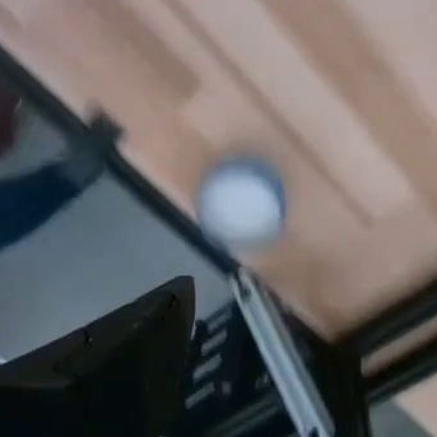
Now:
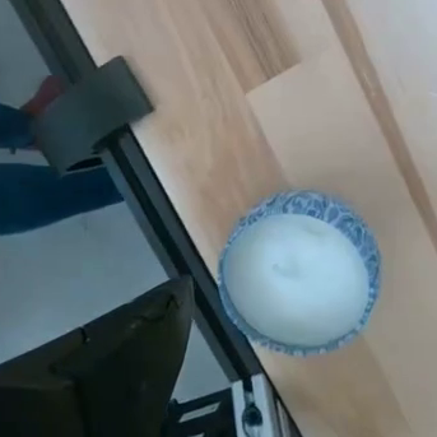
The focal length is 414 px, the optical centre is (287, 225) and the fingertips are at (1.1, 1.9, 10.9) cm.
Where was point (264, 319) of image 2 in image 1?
[230, 233]
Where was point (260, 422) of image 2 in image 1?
[250, 295]
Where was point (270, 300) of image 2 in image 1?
[230, 222]
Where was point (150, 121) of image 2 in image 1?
[124, 138]
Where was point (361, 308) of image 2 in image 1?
[277, 210]
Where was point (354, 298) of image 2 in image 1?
[271, 207]
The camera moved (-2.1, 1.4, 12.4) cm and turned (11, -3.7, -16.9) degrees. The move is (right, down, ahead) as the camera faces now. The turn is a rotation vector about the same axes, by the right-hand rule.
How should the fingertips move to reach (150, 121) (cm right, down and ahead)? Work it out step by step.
Same point in image 1: (124, 138)
Lens distortion: small
With the camera's turn undone = (124, 138) rotated by (-11, 3.7, 16.9) degrees = (177, 181)
Shift in y = 181 - 121 = 60 px
Pixels from centre = 181 - 225 = -44 px
Depth = (focal length * move down - pixels from centre * move ahead) / shift = (414 * 1.4 - (-44) * 12.4) / 60 = (579.6 - (-545.6)) / 60 = 1125.2 / 60 = 18.8 cm
Right of the camera = (x - centre x) * depth / focal length = (150 - 287) * 18.8 / 414 = -6.2 cm
Down from the camera = (y - centre y) * depth / focal length = (121 - 225) * 18.8 / 414 = -4.7 cm
Offset = (right, down, depth) - fingertips = (-6.2, -4.7, 18.8) - (1.1, 1.9, 10.9) = (-7.3, -6.6, 7.9) cm
Is that point where the fingertips would close? no
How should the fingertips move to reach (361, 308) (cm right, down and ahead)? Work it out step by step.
Same point in image 1: (277, 210)
Lens distortion: small
With the camera's turn undone = (277, 210) rotated by (-11, 3.7, 16.9) degrees = (297, 291)
Shift in x = 297 - 361 = -64 px
Pixels from centre = 297 - 287 = 10 px
Depth = (focal length * move right - pixels from centre * move ahead) / shift = (414 * (-2.1) - 10 * 12.4) / (-64) = (-869.4 - 124) / (-64) = -993.4 / (-64) = 15.5 cm
Right of the camera = (x - centre x) * depth / focal length = (361 - 287) * 15.5 / 414 = 2.8 cm
Down from the camera = (y - centre y) * depth / focal length = (308 - 225) * 15.5 / 414 = 3.1 cm
Offset = (right, down, depth) - fingertips = (2.8, 3.1, 15.5) - (1.1, 1.9, 10.9) = (1.7, 1.2, 4.6) cm
Is that point where the fingertips would close? no
